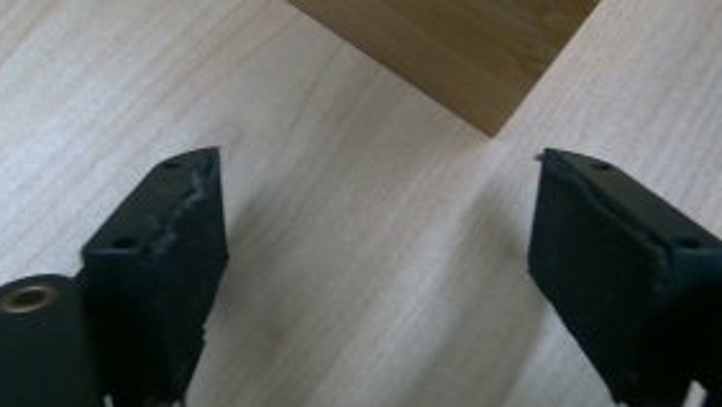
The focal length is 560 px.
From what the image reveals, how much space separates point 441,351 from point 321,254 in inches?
1.13

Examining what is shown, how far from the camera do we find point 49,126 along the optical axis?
109mm

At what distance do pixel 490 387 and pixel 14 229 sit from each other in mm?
94

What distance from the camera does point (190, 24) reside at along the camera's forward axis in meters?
0.117

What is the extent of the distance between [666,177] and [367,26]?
69 mm

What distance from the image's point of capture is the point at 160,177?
0.082 meters

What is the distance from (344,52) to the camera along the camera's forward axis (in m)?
0.118

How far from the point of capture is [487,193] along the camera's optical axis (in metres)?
0.112

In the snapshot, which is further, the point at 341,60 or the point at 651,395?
the point at 341,60

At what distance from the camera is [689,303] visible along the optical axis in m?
0.067

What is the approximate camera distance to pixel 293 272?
10.5 centimetres

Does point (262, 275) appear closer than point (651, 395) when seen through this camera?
No

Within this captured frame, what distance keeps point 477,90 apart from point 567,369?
5.4 centimetres

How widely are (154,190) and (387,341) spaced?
0.165 ft

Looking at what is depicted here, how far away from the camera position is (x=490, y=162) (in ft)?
0.372

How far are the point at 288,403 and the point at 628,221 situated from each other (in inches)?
2.50

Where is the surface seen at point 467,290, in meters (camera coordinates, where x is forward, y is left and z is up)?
(0.106, -0.020, -0.017)

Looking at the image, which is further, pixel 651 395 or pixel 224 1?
pixel 224 1

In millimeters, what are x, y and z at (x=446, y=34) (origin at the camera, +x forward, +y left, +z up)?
(95, -14, 29)

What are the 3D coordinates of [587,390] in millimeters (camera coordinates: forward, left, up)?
(103, -41, -34)

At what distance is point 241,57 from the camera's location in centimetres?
11.6
